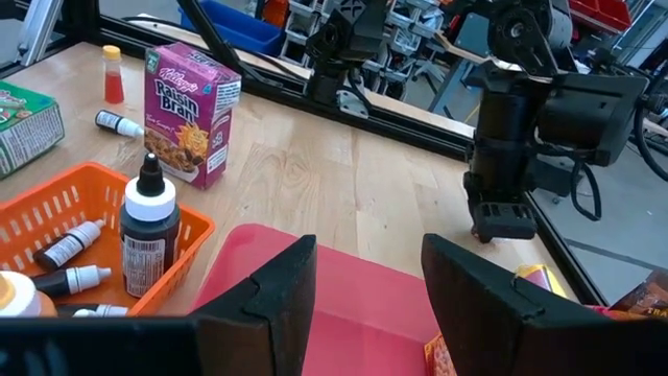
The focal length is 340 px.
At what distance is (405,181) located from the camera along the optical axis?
501mm

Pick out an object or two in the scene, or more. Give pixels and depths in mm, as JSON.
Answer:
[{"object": "dark bottle", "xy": [147, 235], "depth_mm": 204}, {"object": "flat red mat", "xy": [325, 276], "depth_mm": 271}, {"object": "pink-purple Raisin Bran carton", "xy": [189, 109], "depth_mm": 293}]

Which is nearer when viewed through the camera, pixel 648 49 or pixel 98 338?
pixel 98 338

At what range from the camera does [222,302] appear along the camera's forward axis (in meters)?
0.063

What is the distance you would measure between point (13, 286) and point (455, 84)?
8.984ft

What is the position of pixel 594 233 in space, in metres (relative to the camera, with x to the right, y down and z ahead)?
(1.959, 0.334, 2.534)

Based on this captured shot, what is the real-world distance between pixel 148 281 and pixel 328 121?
0.394 m

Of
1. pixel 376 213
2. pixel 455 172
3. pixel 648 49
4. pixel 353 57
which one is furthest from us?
pixel 648 49

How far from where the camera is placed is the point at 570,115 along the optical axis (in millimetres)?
297

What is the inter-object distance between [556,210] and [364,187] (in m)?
2.761

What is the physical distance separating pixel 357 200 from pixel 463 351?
350mm

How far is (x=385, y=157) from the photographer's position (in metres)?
0.535

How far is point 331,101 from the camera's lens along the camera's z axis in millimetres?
558

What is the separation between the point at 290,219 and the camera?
0.362 metres

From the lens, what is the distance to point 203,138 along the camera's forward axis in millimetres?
306

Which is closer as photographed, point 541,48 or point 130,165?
point 541,48

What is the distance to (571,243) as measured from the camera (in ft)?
7.564

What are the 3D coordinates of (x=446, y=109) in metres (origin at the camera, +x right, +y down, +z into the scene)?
(1.040, -0.761, 3.190)
